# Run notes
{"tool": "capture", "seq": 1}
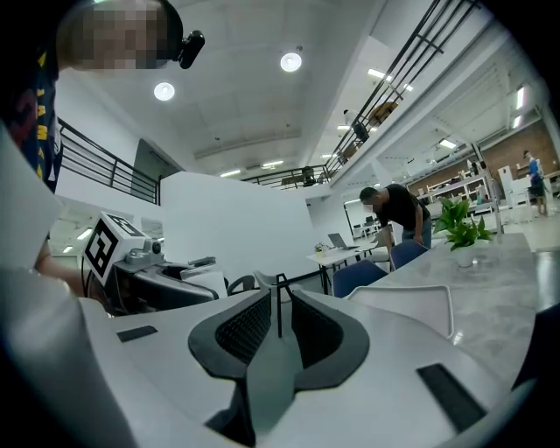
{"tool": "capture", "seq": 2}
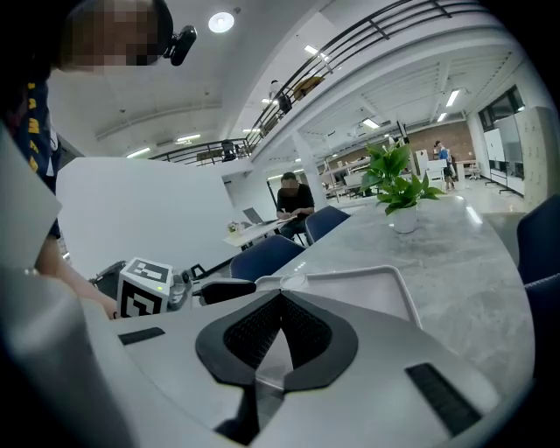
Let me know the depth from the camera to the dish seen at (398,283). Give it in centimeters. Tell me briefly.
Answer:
I'd estimate 20 centimetres.
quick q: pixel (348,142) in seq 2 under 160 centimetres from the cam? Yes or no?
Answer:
no
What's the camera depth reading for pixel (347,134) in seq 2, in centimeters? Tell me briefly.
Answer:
It's about 205 centimetres away.
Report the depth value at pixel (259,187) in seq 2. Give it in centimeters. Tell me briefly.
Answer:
It's 565 centimetres away.
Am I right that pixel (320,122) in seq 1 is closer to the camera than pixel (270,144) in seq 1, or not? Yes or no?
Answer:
yes
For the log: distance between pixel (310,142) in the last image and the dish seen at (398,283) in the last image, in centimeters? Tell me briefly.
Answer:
Close to 503 centimetres.
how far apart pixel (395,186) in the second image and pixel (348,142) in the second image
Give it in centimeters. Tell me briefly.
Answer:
Somewhere around 250 centimetres.
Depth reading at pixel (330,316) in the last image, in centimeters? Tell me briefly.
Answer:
It's about 6 centimetres away.
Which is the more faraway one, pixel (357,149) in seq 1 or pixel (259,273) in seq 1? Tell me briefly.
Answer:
Pixel (357,149) in seq 1 sits farther back.
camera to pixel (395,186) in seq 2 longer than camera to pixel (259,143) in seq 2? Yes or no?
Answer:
no
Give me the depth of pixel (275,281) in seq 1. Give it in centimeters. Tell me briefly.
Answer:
I'd say 171 centimetres.
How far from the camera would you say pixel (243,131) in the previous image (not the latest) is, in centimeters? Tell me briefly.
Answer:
I'd say 487 centimetres.
